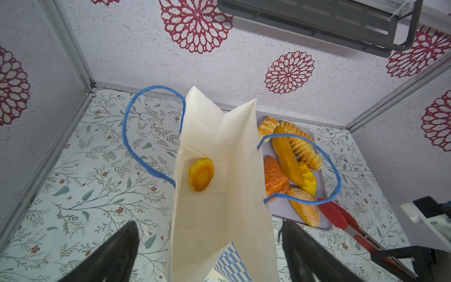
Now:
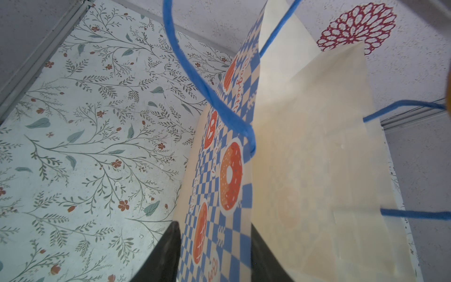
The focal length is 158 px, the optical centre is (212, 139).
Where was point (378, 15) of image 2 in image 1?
[298, 57]
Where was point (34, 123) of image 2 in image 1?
[58, 192]
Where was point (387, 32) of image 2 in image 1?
[312, 65]
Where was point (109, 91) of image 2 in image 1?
[111, 155]
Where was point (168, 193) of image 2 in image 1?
[163, 227]
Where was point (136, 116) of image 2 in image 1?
[132, 169]
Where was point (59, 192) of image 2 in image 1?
[78, 241]
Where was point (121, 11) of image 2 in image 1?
[115, 94]
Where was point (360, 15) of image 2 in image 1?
[286, 60]
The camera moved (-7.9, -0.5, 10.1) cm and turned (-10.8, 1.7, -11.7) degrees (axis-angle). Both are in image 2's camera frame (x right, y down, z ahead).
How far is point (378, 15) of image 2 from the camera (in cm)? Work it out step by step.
In image 1: (298, 57)
Lens distortion: small, but non-square pixels can throw off triangulation
Estimated depth ~ 39.5 cm
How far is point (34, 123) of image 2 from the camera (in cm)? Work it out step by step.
In image 1: (58, 192)
Lens distortion: small
Corrected for the turn = (58, 192) rotated by (10.8, -1.7, 11.7) degrees = (48, 129)
Shift in x = 48 - 34 = 14 px
Pixels from centre = 48 - 212 = -164 px
Depth = (focal length * move right - pixels from centre * move ahead) / shift = (158 * (-7.9) - (-164) * 10.1) / 14 = (-1248.2 - (-1656.4)) / 14 = 408.2 / 14 = 29.2 cm
